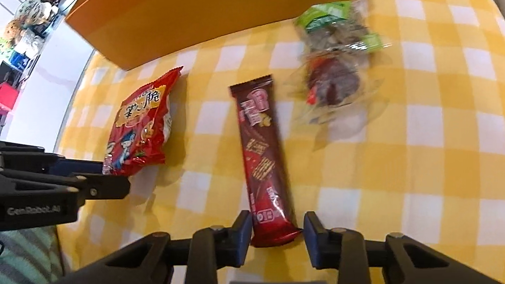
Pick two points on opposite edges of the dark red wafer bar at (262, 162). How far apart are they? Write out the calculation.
Physical size ≈ 2.8 cm
Opposite edges: (243, 165), (284, 159)
Apparent size = √((284 - 243)² + (165 - 159)²) = 41 px
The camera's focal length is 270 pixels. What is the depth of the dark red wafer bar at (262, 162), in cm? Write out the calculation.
Depth = focal length × physical size / apparent size = 270 × 2.8 / 41 = 18.4 cm
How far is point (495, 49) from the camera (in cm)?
16.1
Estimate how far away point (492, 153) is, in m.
0.141
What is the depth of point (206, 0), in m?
0.205
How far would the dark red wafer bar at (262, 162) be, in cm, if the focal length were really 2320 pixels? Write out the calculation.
Depth = focal length × physical size / apparent size = 2320 × 2.8 / 41 = 158.4 cm
